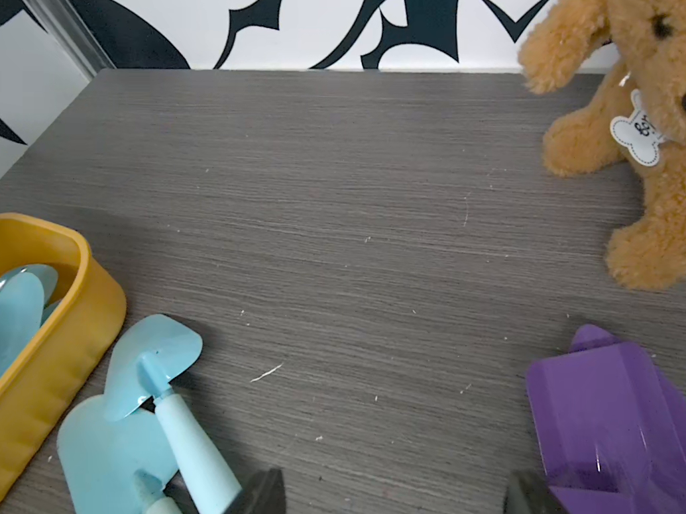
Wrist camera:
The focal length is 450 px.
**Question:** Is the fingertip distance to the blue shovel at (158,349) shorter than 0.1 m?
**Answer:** no

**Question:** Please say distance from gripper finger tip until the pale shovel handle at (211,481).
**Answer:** The separation between the fingertips and the pale shovel handle at (211,481) measures 0.213 m.

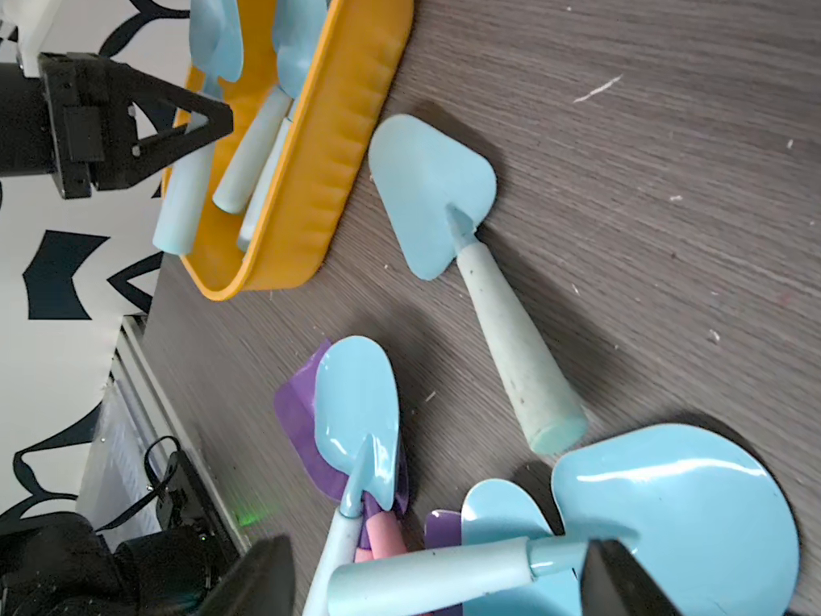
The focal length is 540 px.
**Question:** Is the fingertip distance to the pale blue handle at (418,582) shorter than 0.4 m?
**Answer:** yes

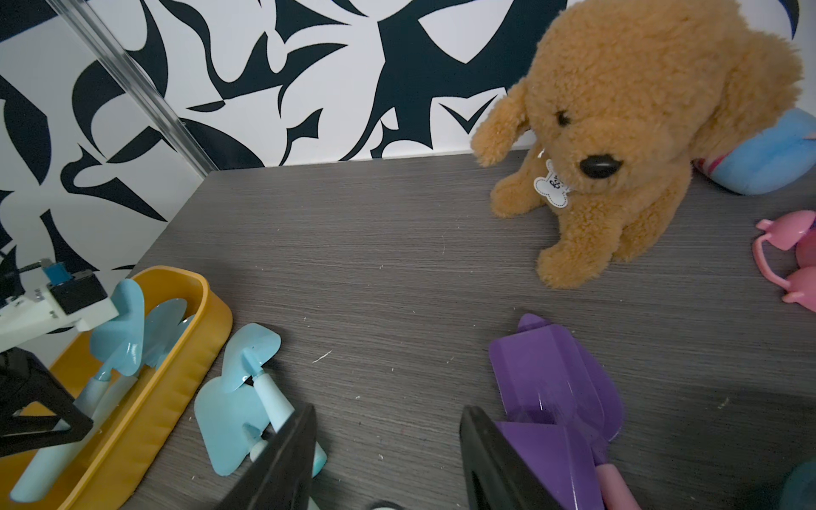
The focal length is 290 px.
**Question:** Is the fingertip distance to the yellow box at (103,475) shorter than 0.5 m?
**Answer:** yes

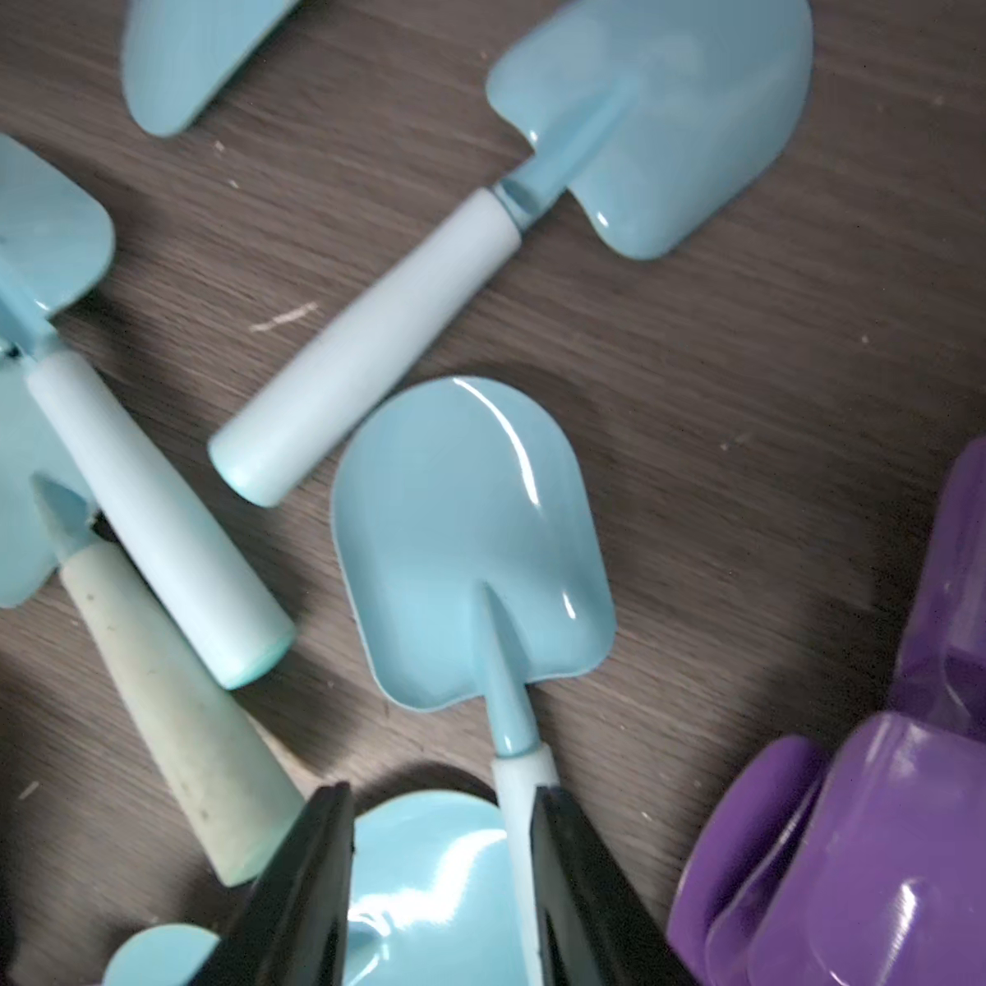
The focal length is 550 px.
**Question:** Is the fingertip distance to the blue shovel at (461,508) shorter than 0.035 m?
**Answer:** no

